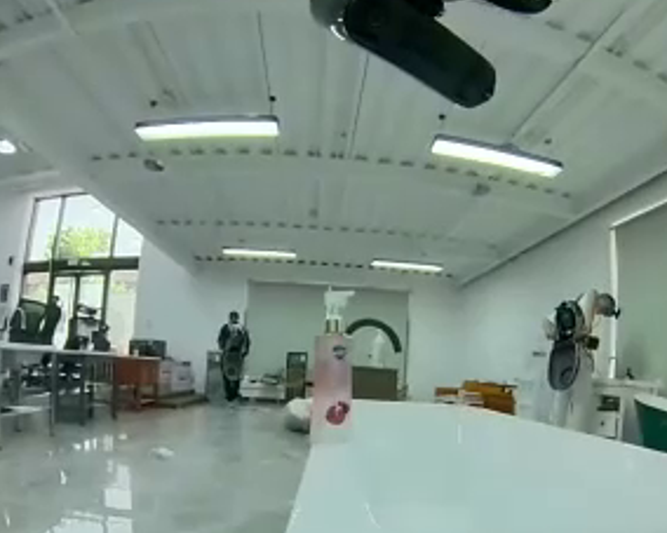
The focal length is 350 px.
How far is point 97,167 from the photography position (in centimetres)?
381.1

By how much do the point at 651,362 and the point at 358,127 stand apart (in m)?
3.576

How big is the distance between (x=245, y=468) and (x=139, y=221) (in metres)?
4.194

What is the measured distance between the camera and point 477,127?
10.296 ft

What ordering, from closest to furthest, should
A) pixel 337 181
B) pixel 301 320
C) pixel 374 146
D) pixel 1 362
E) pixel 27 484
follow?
pixel 27 484 → pixel 1 362 → pixel 374 146 → pixel 337 181 → pixel 301 320

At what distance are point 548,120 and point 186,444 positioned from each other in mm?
4168

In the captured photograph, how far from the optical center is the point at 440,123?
317.2cm

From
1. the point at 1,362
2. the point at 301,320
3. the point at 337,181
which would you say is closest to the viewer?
the point at 1,362

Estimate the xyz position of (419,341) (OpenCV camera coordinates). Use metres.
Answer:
(1.405, 1.181, 5.615)

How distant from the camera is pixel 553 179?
144.49 inches

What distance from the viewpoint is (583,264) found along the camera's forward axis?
12.932ft

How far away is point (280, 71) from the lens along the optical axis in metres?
2.769

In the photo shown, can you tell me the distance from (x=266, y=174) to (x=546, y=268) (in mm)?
3823

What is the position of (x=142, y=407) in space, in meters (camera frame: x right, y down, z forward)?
(-2.820, 1.902, 4.480)

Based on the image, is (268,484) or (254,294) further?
(254,294)

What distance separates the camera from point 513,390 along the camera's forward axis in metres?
4.442

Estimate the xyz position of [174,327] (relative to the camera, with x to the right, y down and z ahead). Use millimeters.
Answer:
(-2629, 909, 5556)

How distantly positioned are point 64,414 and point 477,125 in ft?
16.500

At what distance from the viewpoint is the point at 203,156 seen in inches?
150.74

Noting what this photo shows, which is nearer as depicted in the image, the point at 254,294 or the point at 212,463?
the point at 212,463

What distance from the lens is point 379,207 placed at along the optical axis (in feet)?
15.773

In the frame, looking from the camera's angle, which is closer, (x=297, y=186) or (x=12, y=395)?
(x=12, y=395)

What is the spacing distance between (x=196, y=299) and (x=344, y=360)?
5.643m
